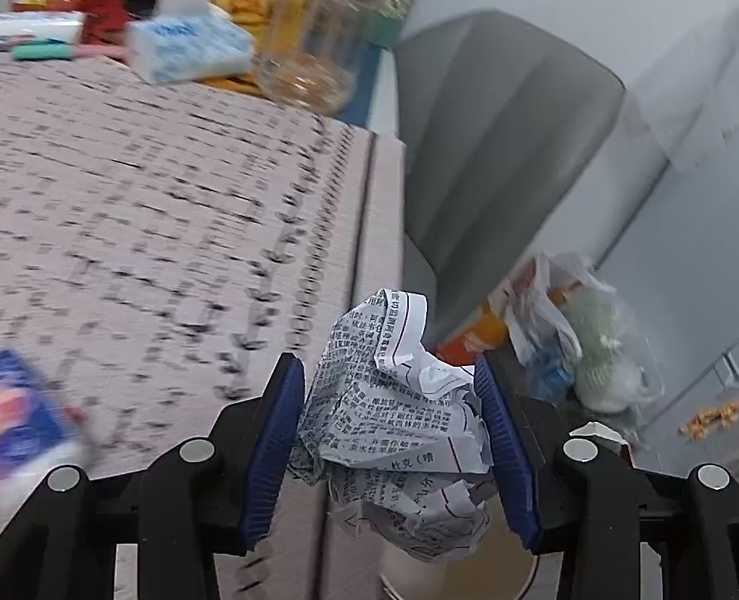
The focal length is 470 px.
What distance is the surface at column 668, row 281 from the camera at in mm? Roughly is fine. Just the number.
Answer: 922
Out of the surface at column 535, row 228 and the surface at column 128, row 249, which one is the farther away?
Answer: surface at column 535, row 228
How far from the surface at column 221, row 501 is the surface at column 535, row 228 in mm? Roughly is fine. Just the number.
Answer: 616
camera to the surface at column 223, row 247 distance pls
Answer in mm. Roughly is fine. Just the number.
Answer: 309
